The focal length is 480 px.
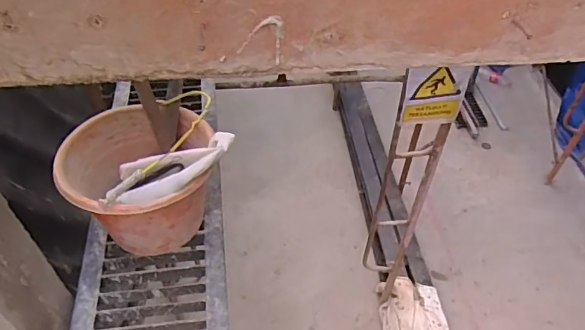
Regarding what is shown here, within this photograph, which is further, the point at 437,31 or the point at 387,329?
the point at 387,329

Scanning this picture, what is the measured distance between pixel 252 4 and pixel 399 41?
0.417 feet

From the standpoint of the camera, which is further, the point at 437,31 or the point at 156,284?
the point at 156,284

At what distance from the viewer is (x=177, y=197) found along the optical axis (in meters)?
0.779

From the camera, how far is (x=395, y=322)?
2.567 metres

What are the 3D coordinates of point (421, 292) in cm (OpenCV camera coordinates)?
(72.9, 71.8, 269.0)

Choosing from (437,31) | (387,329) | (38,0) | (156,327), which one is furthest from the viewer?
(387,329)

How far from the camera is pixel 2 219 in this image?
2.297ft

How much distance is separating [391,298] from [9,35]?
255.0 cm

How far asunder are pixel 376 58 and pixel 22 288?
66.5 centimetres

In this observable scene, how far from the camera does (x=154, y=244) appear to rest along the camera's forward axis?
2.958 ft

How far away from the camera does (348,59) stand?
40.5 cm

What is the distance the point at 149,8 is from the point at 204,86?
39.50 inches

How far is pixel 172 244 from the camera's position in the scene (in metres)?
0.920

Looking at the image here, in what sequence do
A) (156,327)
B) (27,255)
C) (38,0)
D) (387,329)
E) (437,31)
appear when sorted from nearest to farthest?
(38,0)
(437,31)
(27,255)
(156,327)
(387,329)

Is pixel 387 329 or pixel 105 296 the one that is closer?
pixel 105 296

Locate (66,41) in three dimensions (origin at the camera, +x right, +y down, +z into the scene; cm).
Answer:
(-17.2, -9.4, 36.2)

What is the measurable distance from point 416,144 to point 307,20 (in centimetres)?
259.4

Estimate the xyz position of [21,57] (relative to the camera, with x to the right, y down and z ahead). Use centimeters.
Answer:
(-20.8, -8.3, 36.5)

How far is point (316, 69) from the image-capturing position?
16.03 inches

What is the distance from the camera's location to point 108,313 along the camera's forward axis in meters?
0.857

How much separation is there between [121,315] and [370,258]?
7.206 feet

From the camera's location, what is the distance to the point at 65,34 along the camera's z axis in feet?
1.179
